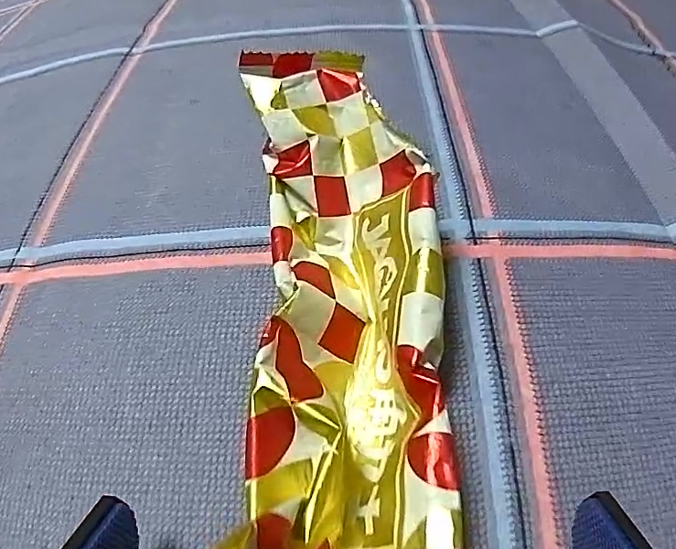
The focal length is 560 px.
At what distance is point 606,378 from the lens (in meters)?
0.142

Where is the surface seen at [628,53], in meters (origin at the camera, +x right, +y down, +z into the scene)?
(0.165, -0.134, 0.278)

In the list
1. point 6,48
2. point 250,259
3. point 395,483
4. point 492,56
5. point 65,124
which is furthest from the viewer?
point 6,48

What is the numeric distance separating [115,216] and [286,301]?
94 millimetres

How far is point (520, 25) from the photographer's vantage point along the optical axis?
295 millimetres

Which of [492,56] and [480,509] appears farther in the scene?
[492,56]

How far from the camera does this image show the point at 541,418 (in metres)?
0.135

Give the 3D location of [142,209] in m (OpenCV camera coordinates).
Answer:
(-0.071, -0.025, 0.197)

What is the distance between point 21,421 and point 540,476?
0.469 ft

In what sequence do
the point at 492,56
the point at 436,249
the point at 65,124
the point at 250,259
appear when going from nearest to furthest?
the point at 436,249
the point at 250,259
the point at 65,124
the point at 492,56

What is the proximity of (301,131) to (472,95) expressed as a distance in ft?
0.348

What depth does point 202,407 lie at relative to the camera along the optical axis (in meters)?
0.142

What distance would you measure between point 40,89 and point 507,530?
31.3cm

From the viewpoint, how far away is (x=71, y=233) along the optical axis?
19.2 centimetres

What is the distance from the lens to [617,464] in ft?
0.411

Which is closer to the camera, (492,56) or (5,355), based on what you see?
(5,355)

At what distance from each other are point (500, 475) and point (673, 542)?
4.9cm

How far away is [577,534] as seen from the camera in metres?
0.105

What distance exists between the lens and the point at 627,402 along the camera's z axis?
0.448ft

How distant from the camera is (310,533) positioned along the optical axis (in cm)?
10.7

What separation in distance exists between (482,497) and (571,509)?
0.074 feet

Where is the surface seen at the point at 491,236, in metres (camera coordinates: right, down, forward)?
(0.050, -0.013, 0.179)
